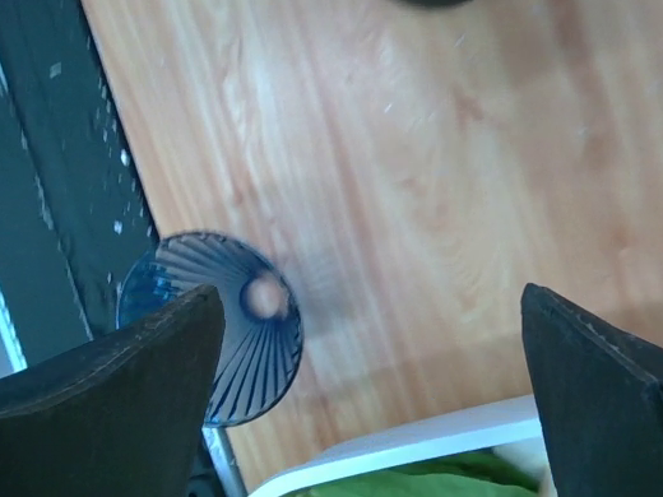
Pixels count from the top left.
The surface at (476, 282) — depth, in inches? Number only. 12.1
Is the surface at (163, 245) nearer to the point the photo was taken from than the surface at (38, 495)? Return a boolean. false
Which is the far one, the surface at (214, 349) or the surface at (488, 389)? surface at (488, 389)
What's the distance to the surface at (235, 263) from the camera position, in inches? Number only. 11.9
